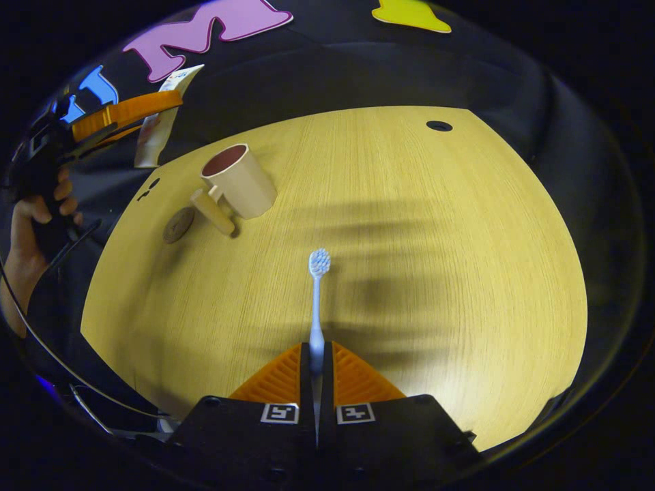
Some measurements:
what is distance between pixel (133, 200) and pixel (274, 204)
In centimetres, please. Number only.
69.8
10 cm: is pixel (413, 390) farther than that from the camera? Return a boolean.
true
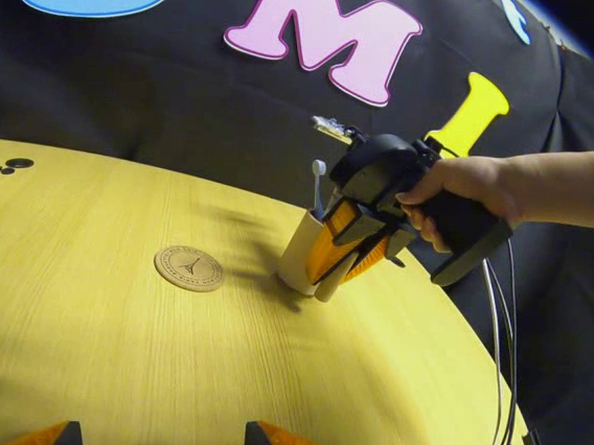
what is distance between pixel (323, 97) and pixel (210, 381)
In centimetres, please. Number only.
60.3
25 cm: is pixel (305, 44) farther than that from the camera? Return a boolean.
true
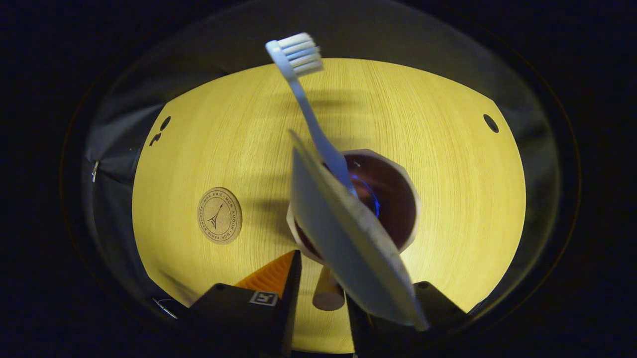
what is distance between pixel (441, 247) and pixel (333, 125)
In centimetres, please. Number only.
25.0
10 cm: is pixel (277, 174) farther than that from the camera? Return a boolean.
true
